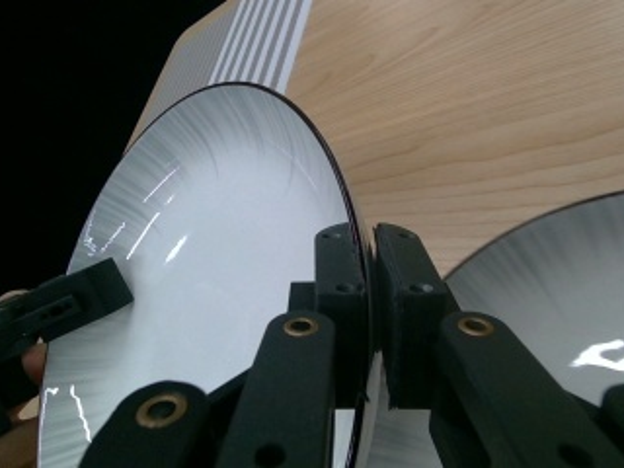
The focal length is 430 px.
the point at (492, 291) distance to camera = 13.9 centimeters
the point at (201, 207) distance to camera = 18.5 centimeters
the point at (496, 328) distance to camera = 6.7 centimeters
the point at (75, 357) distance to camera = 19.4 centimeters
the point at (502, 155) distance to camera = 20.2 centimeters
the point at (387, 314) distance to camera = 7.9 centimeters
